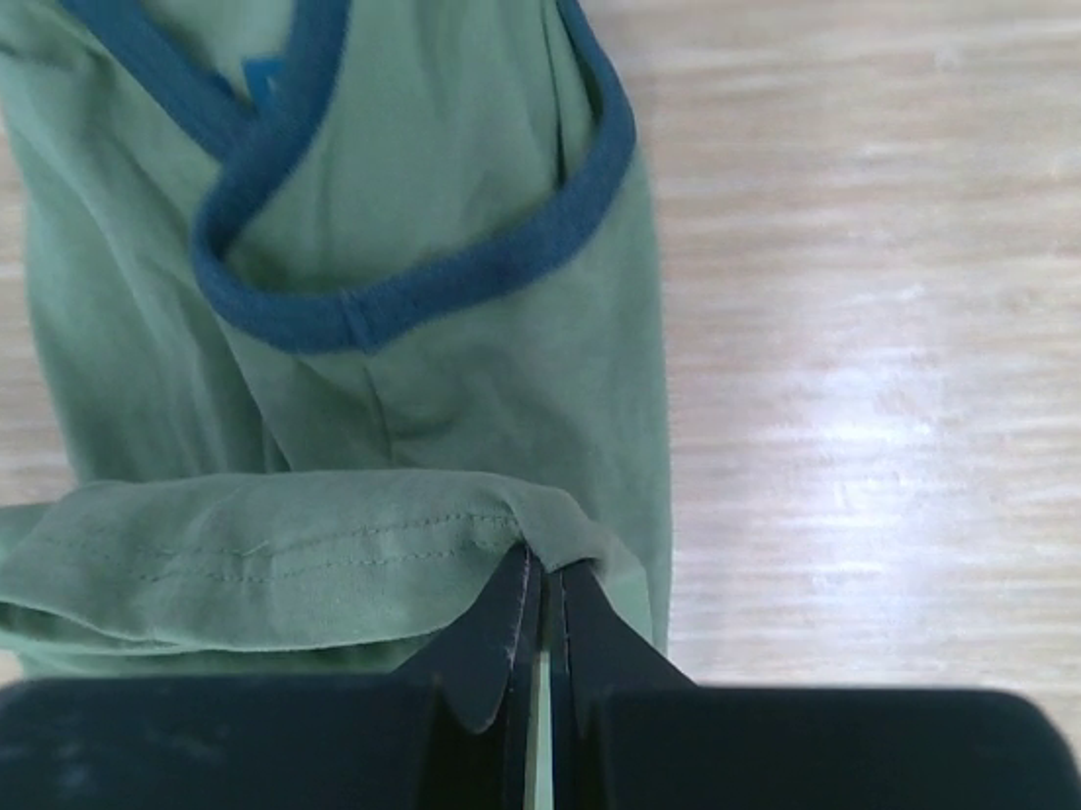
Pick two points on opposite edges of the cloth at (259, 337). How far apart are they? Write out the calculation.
Physical size ≈ 19.1 cm
Edges: (36, 337), (660, 337)
Apparent size = 660 - 36 = 624 px
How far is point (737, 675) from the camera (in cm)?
26.2
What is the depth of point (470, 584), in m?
0.144
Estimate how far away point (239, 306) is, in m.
0.202
